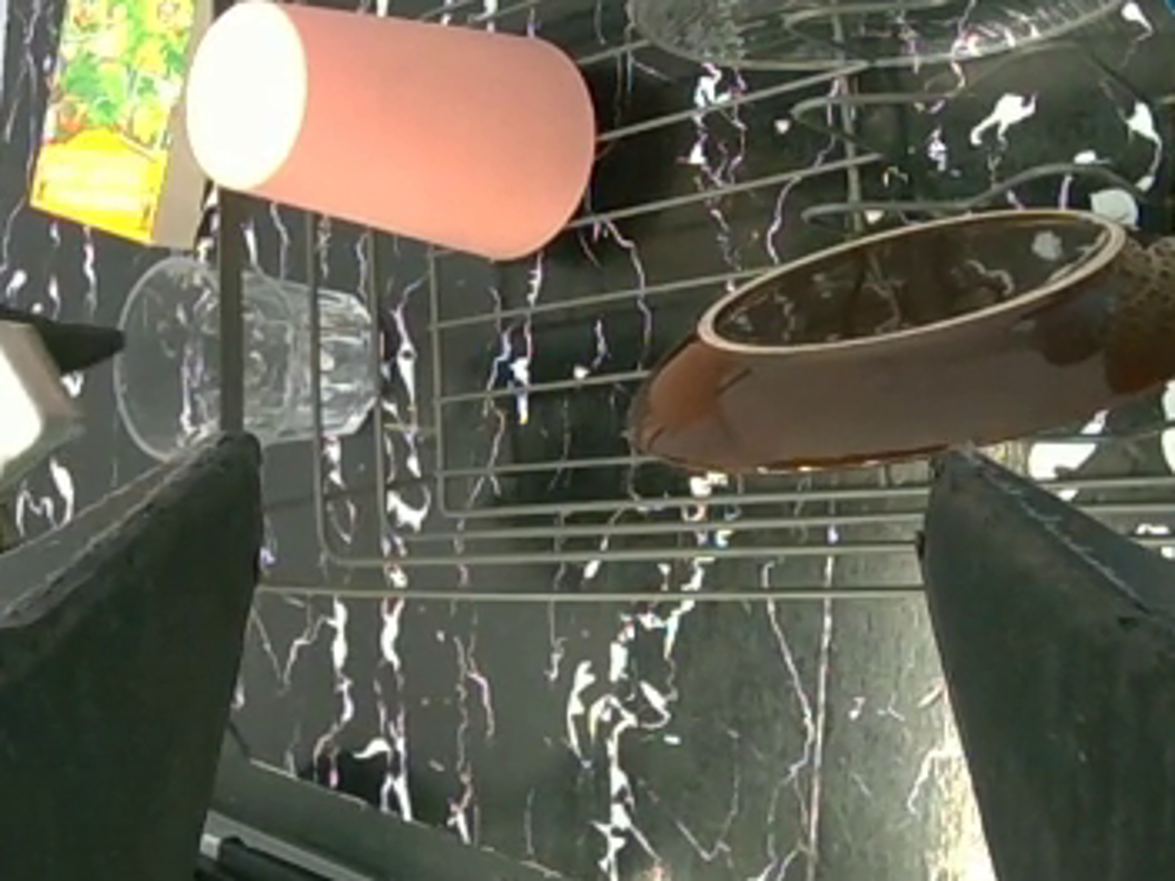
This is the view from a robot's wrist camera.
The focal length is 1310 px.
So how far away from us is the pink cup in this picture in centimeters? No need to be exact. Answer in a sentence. Relative to the camera, the pink cup sits at a depth of 44 centimeters.
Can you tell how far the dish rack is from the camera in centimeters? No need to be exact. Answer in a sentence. Looking through the camera, the dish rack is about 54 centimeters away.
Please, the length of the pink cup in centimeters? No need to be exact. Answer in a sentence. From one end to the other, the pink cup is roughly 14 centimeters.
